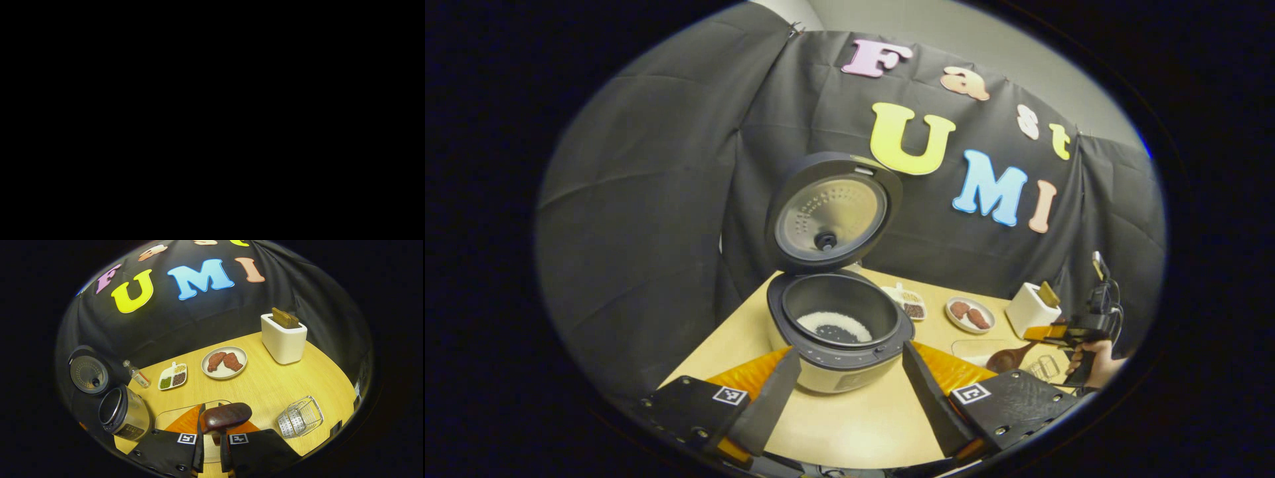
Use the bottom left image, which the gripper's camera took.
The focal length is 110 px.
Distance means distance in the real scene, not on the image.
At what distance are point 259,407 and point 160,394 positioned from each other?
420 mm

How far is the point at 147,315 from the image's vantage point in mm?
541

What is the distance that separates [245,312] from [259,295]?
0.204 m

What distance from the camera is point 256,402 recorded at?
278 millimetres

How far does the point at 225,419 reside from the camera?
6.8 centimetres

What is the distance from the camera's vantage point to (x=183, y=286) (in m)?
0.478

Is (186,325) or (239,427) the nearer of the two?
(239,427)

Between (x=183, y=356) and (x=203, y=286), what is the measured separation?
1.760ft

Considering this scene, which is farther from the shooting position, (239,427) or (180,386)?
(180,386)

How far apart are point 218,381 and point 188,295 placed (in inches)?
22.98

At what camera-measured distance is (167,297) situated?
505 millimetres

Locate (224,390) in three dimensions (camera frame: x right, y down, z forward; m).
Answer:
(0.048, 0.113, 0.360)

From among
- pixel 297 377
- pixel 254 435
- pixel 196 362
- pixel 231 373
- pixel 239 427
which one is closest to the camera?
pixel 254 435

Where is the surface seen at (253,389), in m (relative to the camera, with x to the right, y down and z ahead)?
(0.138, 0.104, 0.318)

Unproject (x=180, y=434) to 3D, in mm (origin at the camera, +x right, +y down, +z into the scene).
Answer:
(-24, 67, 64)

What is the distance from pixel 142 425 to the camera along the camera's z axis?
0.228m

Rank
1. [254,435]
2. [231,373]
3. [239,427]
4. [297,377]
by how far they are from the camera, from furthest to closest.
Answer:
[231,373] > [297,377] > [239,427] > [254,435]

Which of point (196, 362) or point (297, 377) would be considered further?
point (196, 362)

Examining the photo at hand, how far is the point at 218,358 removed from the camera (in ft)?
1.640

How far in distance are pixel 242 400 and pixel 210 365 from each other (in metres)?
0.235

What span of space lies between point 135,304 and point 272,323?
2.586ft

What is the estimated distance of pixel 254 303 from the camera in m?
0.609

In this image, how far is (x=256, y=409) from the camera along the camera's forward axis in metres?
0.259
